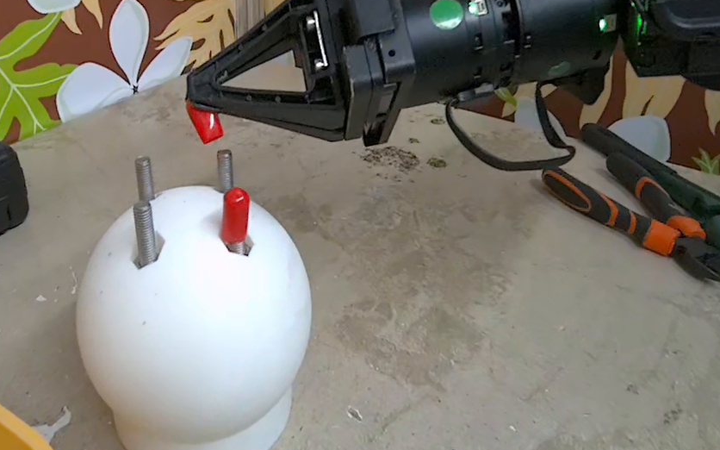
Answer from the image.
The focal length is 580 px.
**Question:** Could you tell me how far apart the spot at pixel [189, 409] and the spot at pixel [421, 410] really are? Answer in a sentence.
**Answer:** The segment joining the spot at pixel [189, 409] and the spot at pixel [421, 410] has a length of 5.4 inches.

**Question:** Tell me the distance from the viewpoint to the spot at pixel [578, 411]. Answer in a sentence.
**Answer:** Seen from the camera, the spot at pixel [578, 411] lies at a depth of 13.9 inches.

**Question:** How far off is the spot at pixel [438, 342] from whoever took this picture? Answer in a sentence.
**Answer:** The estimated depth of the spot at pixel [438, 342] from the camera is 15.1 inches.

**Question:** From the camera, how far is the spot at pixel [265, 293]? Answer in a sentence.
**Answer:** The z-distance from the camera to the spot at pixel [265, 293] is 10.5 inches.

**Question:** How far apart, point to point, are the spot at pixel [438, 342] and the spot at pixel [118, 44]? Answer in a sentence.
**Answer:** The direct distance between the spot at pixel [438, 342] and the spot at pixel [118, 44] works out to 21.5 inches.

**Question:** how far away is the spot at pixel [265, 293] from the spot at pixel [578, 411]
Answer in a sentence.
**Answer:** The actual distance between the spot at pixel [578, 411] and the spot at pixel [265, 293] is close to 7.7 inches.

**Question:** Depth of the spot at pixel [64, 246] from the viewer? Answer in a sentence.
**Answer:** From where the picture was taken, the spot at pixel [64, 246] is about 16.8 inches away.

**Question:** What depth does the camera see the spot at pixel [421, 410] at? Answer in a sentence.
**Answer:** The estimated depth of the spot at pixel [421, 410] from the camera is 13.4 inches.

